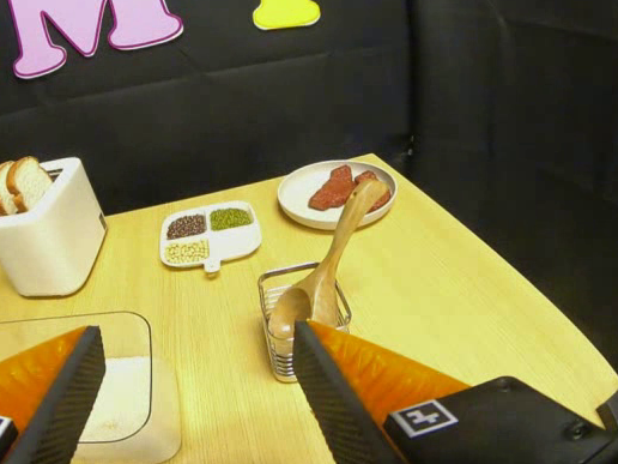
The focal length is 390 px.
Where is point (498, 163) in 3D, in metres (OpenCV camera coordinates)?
(0.505, -0.164, 0.901)

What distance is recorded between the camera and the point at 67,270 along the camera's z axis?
0.47 metres

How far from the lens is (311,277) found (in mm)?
352

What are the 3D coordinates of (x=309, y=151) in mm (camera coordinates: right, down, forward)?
(5, -214, 905)

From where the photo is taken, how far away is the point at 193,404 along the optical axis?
34.5 cm

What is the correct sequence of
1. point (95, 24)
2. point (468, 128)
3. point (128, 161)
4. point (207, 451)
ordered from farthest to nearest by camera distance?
point (468, 128) > point (128, 161) > point (95, 24) > point (207, 451)

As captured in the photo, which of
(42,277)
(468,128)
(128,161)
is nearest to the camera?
(42,277)

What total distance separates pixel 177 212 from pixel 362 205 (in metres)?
0.41

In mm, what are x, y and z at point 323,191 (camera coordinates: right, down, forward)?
(26, -77, 653)

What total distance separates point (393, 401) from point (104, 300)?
1.622ft

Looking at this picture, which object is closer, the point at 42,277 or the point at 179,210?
the point at 42,277

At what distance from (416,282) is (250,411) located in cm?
25.8

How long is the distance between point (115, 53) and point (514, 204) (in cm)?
102.1

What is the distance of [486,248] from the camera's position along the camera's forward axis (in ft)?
1.66

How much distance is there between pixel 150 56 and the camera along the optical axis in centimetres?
62.4

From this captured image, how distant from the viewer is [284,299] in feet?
1.19

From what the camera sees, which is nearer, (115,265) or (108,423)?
(108,423)

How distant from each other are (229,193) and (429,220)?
368 millimetres

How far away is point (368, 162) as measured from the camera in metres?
0.76

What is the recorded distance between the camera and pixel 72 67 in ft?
1.84

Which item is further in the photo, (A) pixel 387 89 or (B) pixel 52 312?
(A) pixel 387 89

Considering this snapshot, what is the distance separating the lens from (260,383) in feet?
1.21

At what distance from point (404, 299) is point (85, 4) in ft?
2.52
